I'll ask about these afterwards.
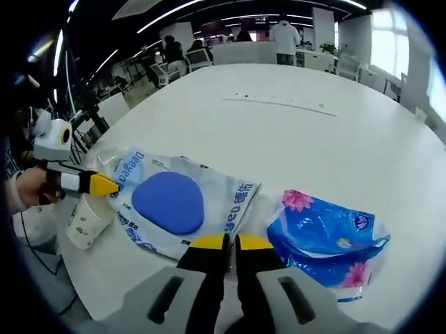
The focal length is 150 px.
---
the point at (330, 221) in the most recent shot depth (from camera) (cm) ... 12
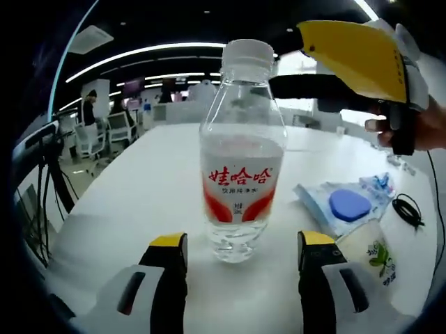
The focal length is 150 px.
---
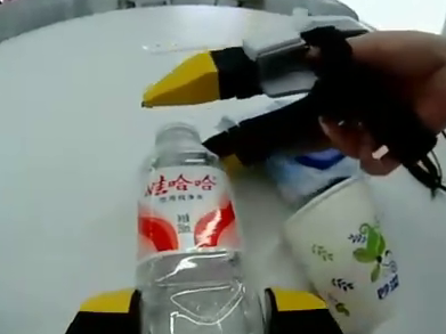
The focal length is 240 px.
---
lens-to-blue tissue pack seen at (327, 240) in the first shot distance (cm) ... 11
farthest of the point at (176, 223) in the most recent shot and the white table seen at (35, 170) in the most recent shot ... white table seen at (35, 170) in the most recent shot
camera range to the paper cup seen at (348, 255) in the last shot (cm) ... 11
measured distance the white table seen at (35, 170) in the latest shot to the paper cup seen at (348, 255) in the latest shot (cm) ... 24
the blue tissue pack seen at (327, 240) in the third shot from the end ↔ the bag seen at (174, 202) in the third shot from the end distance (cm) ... 17
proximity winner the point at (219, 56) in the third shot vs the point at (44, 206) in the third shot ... point at (219, 56) in the third shot
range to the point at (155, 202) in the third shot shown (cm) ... 11
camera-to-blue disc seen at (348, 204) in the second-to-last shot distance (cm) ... 19
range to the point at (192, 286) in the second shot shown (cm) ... 10
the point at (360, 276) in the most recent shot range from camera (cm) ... 10
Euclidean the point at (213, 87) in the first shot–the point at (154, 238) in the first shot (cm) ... 49
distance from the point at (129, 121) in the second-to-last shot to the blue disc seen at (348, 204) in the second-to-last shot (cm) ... 297
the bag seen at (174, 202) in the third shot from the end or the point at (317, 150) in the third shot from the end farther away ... point at (317, 150) in the third shot from the end
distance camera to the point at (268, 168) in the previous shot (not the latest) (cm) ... 8
